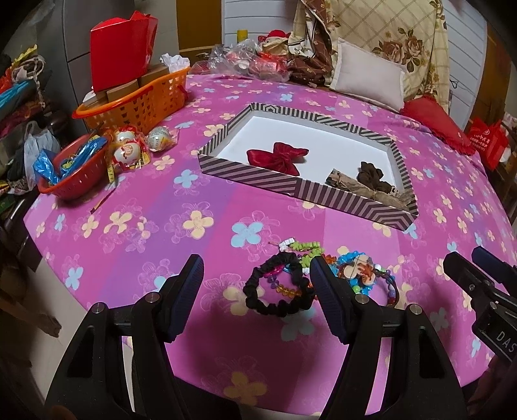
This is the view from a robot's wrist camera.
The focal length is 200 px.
What's the distance from my viewpoint to the black scrunchie seen at [278, 307] in centimetres? Roughly is fine. Return JSON. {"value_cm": 17}
Please tell me the depth of the red bow as seen from the camera. Report lengths in centimetres. Roughly is fine. Return JSON. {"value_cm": 28}
Width of the black scrunchie seen at [278, 307] greater than 3 centimetres? Return JSON. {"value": true}
